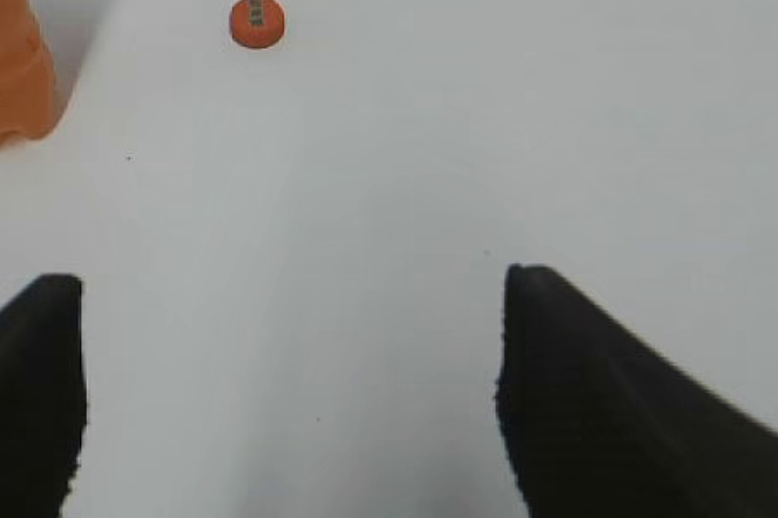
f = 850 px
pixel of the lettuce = Not in the image.
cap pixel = (257, 21)
